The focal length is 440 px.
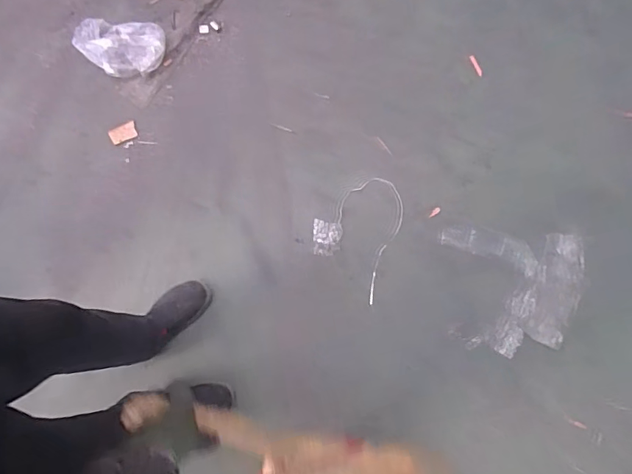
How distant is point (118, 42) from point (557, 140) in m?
1.263

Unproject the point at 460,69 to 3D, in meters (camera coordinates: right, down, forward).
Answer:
(0.431, -0.500, 1.310)

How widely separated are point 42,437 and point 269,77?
1066mm

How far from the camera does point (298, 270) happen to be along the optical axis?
3.932 ft

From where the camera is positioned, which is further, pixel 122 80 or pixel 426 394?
pixel 122 80

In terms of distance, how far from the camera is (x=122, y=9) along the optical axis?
134.7cm

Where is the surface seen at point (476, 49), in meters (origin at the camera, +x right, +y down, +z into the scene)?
(0.485, -0.566, 1.322)

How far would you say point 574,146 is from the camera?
1.232 m

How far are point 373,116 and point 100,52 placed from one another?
2.565 feet

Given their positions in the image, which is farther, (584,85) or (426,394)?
(584,85)

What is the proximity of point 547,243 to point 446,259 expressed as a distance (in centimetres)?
27.7

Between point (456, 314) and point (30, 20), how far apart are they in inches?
58.86

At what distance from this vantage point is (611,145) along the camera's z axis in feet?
4.003

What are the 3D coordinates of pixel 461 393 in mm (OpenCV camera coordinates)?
(372, 398, 1119)

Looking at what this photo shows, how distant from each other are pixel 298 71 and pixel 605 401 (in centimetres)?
121.8

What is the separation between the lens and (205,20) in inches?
51.74

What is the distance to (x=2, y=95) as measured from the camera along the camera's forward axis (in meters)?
1.298

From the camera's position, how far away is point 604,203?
1.173 metres

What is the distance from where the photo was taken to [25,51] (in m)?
1.327

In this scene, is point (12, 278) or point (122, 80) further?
point (122, 80)

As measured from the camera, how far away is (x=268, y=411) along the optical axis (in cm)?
108.1
